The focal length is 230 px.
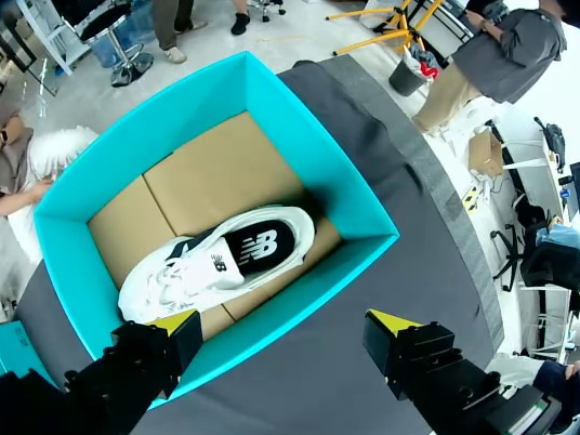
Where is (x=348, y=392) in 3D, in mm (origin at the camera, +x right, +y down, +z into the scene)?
(113, 322, 320)

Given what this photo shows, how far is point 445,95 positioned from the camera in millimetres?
889

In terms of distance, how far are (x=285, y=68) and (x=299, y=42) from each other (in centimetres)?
36.3

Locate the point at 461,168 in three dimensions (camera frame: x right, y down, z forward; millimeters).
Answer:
(1395, -423, 1437)

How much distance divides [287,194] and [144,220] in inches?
9.16

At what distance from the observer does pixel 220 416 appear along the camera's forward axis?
274mm

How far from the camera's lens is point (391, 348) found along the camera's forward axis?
0.073m

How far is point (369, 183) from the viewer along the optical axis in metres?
0.385

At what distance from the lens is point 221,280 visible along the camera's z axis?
226 millimetres

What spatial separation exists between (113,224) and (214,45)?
64.16 inches

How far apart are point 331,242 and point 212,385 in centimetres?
31.3

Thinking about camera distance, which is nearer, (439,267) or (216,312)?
(216,312)

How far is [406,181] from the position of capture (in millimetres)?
402

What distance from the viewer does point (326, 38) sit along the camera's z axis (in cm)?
142.9

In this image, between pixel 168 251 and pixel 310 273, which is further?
pixel 310 273

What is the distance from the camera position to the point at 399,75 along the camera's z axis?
1.287m

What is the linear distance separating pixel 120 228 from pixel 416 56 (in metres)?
1.803

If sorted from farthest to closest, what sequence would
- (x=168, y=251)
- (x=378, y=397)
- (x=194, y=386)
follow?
(x=378, y=397), (x=168, y=251), (x=194, y=386)

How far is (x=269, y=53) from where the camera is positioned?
1.311 metres

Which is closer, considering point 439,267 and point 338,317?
point 338,317

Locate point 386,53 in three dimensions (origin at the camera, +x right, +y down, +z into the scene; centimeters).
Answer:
(86.6, -147.7, 150.6)

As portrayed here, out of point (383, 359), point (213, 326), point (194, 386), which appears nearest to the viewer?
point (383, 359)

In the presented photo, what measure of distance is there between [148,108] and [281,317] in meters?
0.285
